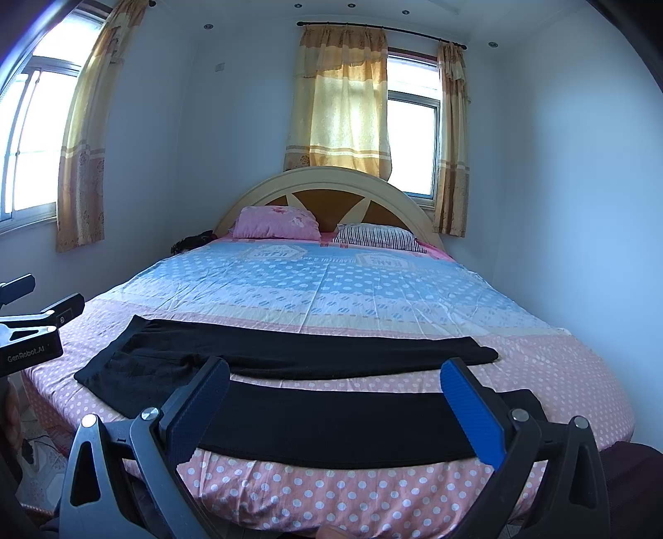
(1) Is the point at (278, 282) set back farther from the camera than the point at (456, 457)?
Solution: Yes
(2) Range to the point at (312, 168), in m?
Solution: 1.87 meters
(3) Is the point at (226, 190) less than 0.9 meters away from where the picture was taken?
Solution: No
